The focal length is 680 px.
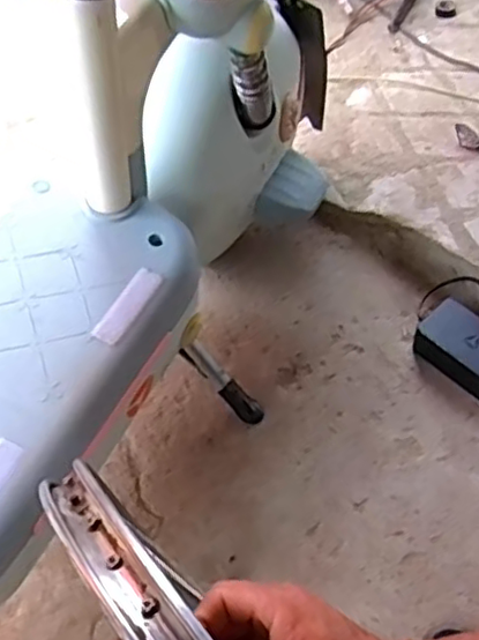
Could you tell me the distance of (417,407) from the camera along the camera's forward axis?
1.00 m

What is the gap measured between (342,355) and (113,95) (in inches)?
20.08

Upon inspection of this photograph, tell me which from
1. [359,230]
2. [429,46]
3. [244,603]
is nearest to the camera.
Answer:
[244,603]

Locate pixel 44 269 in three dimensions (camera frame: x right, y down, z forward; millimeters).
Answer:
(-205, -47, 800)

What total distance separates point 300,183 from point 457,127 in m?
0.39

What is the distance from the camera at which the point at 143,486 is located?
0.95 meters

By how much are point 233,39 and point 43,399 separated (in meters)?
0.43

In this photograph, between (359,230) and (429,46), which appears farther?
(429,46)

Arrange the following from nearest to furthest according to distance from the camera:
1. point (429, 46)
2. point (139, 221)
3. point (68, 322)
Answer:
point (68, 322), point (139, 221), point (429, 46)

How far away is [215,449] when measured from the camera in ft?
3.22

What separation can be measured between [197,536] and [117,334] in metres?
0.32

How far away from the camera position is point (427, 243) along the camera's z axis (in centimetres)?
110.9

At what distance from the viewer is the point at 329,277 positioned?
3.783ft

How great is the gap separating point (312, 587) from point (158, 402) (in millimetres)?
359

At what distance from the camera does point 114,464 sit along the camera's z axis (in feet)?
3.22

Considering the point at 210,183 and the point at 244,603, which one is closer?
the point at 244,603

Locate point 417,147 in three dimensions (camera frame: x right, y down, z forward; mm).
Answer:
(324, -303, 1270)

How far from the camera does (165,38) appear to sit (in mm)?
787

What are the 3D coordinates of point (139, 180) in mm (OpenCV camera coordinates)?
(-111, -154, 863)

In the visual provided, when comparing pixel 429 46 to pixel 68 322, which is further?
pixel 429 46

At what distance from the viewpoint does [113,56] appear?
2.305 feet

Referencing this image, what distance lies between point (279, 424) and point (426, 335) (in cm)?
25.9

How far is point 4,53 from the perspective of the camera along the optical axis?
1.71 m
